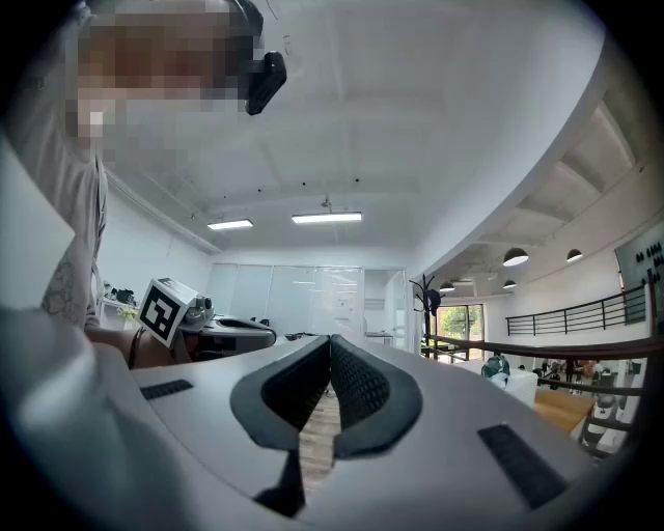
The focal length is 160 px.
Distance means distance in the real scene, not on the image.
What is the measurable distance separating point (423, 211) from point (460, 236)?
1.284 m

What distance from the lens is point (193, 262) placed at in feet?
11.701

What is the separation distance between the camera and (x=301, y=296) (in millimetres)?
3379

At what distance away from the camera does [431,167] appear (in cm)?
217.2

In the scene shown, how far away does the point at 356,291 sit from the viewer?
3266 millimetres

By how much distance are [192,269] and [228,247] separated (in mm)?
1223

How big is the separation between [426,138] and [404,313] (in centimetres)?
326.1

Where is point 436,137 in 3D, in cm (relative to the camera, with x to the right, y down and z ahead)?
(154.0, -185.9, 171.2)

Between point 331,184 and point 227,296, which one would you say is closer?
point 331,184

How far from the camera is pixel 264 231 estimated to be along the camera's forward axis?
13.389 ft

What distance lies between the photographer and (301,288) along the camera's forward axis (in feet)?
11.266

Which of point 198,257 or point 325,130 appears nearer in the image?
point 325,130

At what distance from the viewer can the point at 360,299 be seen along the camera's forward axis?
3.204 meters

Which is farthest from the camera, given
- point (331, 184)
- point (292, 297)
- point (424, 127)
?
point (292, 297)

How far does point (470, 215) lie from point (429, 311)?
1.155 m

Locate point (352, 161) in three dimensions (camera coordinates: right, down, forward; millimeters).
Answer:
(335, -1750, 2439)

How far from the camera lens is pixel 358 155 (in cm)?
231.5
